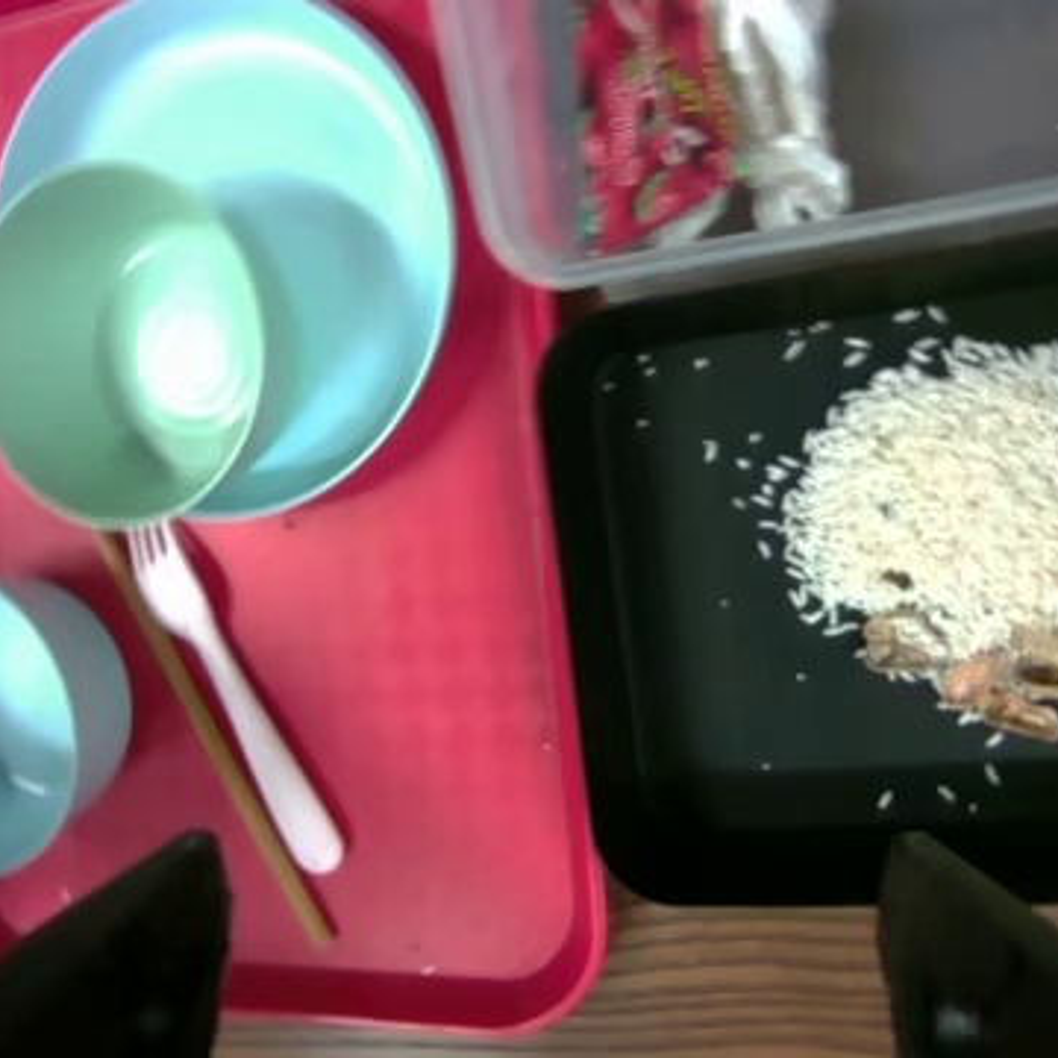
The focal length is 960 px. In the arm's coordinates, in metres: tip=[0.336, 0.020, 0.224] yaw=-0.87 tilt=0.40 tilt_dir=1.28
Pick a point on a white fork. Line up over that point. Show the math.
White fork: at (166, 577)
Where the gripper would land: (710, 567)
Offset right in the picture ≈ -0.206 m
Offset up in the picture ≈ -0.012 m
Picture right, in the arm's axes = (cos(yaw), sin(yaw)) = (cos(-0.87), sin(-0.87)) = (0.645, -0.764)
Picture up, in the arm's axes = (-sin(yaw), cos(yaw)) = (0.764, 0.645)
Move = offset right × picture right + offset up × picture up = -0.206 × (0.645, -0.764) + (-0.012) × (0.764, 0.645) = (-0.142, 0.150) m
New position = tip + move = (0.336, 0.020) + (-0.142, 0.150) = (0.194, 0.170) m
Distance to move = √((-0.142)² + 0.150²) = 0.207 m
Lined up already (within 0.02 m)? 0.207 ≥ 0.02, so no
